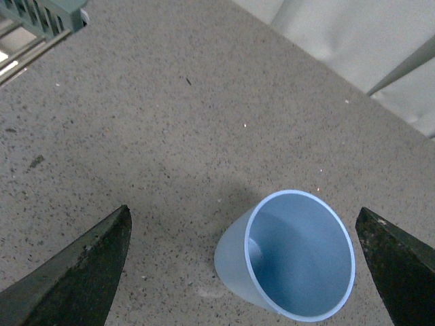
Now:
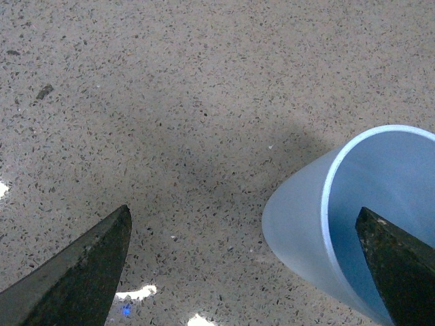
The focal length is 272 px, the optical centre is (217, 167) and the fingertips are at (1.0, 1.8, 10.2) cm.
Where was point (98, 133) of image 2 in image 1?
[81, 194]
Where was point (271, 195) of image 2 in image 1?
[220, 238]
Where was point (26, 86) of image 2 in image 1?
[20, 157]
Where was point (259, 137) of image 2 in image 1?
[210, 193]
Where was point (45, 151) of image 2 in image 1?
[36, 211]
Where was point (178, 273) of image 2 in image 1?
[148, 307]
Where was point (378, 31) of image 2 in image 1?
[294, 111]
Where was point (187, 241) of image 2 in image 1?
[155, 279]
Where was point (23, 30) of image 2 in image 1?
[20, 112]
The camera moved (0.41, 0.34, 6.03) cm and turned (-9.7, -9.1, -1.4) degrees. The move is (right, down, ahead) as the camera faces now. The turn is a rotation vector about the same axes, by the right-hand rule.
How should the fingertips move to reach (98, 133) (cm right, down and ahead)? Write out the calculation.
In image 1: (81, 194)
Lens distortion: small
Without the rotation = (81, 194) rotated by (9.7, 9.1, 1.4) degrees = (132, 145)
Disparity in x = 132 − 98 = 34 px
Pixels from centre = 132 − 217 = -85 px
Depth = (focal length × move right − pixels from centre × move ahead) / disparity = (272 × 0.41 − (-85) × 6.03) / 34 = (111.52 − (-512.55)) / 34 = 624.07 / 34 = 18.4 cm
Right of the camera = (x − centre x) × depth / focal length = (98 − 217) × 18.4 / 272 = -8.0 cm
Down from the camera = (y − centre y) × depth / focal length = (133 − 167) × 18.4 / 272 = -2.3 cm
From the fingertips = (right, down, depth) − fingertips = (-8.0, -2.3, 18.4) − (1.0, 1.8, 10.2) = (-9.0, -4.1, 8.2) cm
Between the fingers? no
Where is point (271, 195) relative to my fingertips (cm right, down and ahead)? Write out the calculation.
In image 1: (220, 238)
Lens distortion: small
Without the rotation = (220, 238) rotated by (9.7, 9.1, 1.4) degrees = (262, 192)
Disparity in x = 262 − 271 = -9 px, too small to triangulate
Depth by eye ≈ 18.0 cm
Right of the camera = (x − centre x) × depth / focal length = (271 − 217) × 18.0 / 272 = 3.6 cm
Down from the camera = (y − centre y) × depth / focal length = (195 − 167) × 18.0 / 272 = 1.9 cm
From the fingertips = (right, down, depth) − fingertips = (3.6, 1.9, 18.0) − (1.0, 1.8, 10.2) = (2.6, 0.1, 7.8) cm
Between the fingers? no
